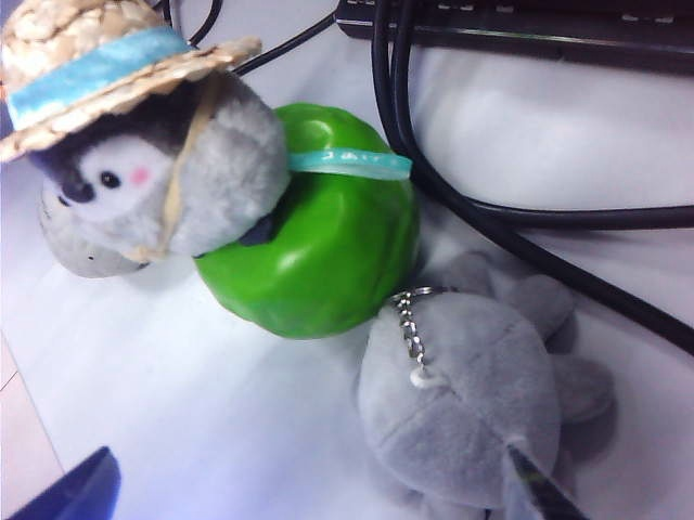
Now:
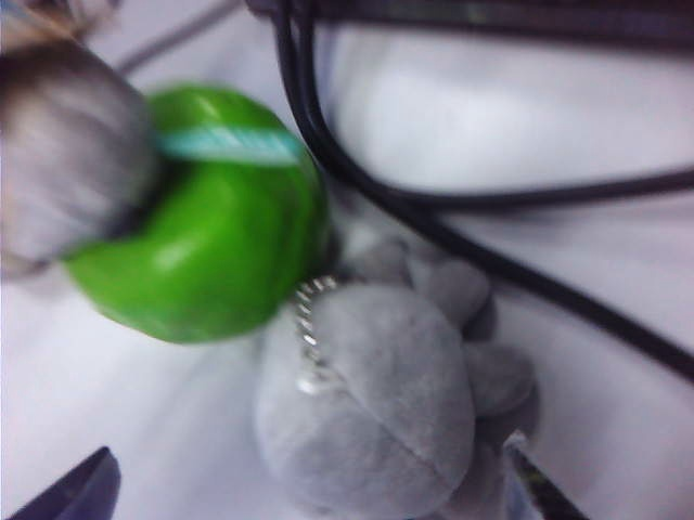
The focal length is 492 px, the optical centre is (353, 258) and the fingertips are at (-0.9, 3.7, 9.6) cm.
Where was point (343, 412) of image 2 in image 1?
[446, 406]
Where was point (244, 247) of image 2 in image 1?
[354, 253]
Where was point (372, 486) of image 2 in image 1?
[471, 474]
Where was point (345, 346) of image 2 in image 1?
[447, 347]
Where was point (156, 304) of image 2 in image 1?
[276, 301]
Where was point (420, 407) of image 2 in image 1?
[515, 408]
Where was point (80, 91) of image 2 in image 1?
[244, 117]
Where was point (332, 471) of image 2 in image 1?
[435, 458]
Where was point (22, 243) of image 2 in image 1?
[179, 240]
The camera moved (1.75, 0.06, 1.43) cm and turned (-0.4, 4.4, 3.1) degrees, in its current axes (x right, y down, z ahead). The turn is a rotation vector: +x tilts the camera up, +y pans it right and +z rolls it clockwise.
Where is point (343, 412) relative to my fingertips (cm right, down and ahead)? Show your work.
In image 1: (446, 406)
Lens distortion: small
Without the rotation = (446, 406) rotated by (0.4, -4.4, -3.1) degrees = (415, 396)
Shift in x = 415 - 343 = 72 px
Pixels from centre = 415 - 353 = 62 px
Depth = (focal length * move right - pixels from centre * move ahead) / shift = (492 * 1.75 - 62 * 1.43) / 72 = (861 - 88.66) / 72 = 772.34 / 72 = 10.7 cm
Right of the camera = (x - centre x) * depth / focal length = (343 - 353) * 10.7 / 492 = -0.2 cm
Down from the camera = (y - centre y) * depth / focal length = (412 - 258) * 10.7 / 492 = 3.3 cm
Offset = (right, down, depth) - fingertips = (-0.2, 3.3, 10.7) - (-0.9, 3.7, 9.6) = (0.7, -0.4, 1.1) cm
Between the fingers? maybe
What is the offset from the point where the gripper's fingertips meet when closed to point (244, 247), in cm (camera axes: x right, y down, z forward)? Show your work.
In image 1: (354, 253)
Lens distortion: small
Without the rotation = (354, 253) rotated by (0.4, -4.4, -3.1) degrees = (316, 251)
Shift in x = 316 - 244 = 72 px
Pixels from centre = 316 - 353 = -37 px
Depth = (focal length * move right - pixels from centre * move ahead) / shift = (492 * 1.75 - (-37) * 1.43) / 72 = (861 - (-52.91)) / 72 = 913.91 / 72 = 12.7 cm
Right of the camera = (x - centre x) * depth / focal length = (244 - 353) * 12.7 / 492 = -2.8 cm
Down from the camera = (y - centre y) * depth / focal length = (247 - 258) * 12.7 / 492 = -0.3 cm
Offset = (right, down, depth) - fingertips = (-2.8, -0.3, 12.7) - (-0.9, 3.7, 9.6) = (-1.9, -4.0, 3.1) cm
Between the fingers? no
